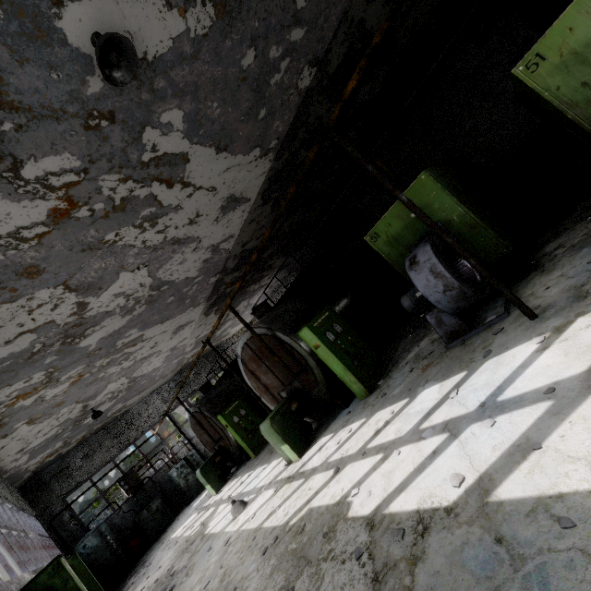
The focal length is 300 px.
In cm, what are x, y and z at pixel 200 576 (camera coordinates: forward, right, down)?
(671, -215, 639)

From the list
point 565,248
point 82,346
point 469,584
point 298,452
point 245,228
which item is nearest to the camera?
point 469,584

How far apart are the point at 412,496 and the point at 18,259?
293 inches

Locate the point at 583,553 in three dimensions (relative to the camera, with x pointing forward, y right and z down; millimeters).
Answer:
(1898, 1848, 1658)

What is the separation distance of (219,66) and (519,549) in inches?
300

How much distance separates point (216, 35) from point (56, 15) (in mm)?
2416

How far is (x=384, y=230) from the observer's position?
7.19m

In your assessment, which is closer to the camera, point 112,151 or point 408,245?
point 112,151

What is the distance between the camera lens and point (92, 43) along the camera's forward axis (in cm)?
388

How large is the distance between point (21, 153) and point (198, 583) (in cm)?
888

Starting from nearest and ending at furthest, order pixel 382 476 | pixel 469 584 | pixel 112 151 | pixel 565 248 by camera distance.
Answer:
pixel 469 584, pixel 382 476, pixel 112 151, pixel 565 248

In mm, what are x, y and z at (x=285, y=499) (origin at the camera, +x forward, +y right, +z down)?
(6473, -212, 4460)

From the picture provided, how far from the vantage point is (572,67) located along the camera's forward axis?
4543 mm

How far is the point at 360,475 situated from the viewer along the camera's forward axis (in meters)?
4.82

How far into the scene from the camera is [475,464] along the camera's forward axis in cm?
316

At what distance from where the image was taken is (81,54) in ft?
12.8

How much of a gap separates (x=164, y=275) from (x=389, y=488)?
8.72m

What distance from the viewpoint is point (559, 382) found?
10.4 feet

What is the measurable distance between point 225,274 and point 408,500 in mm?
11870

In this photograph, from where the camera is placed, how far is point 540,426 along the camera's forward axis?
291 centimetres

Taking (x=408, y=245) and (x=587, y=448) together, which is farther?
(x=408, y=245)

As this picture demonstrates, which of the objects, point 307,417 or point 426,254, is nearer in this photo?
point 426,254

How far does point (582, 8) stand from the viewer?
4270 mm
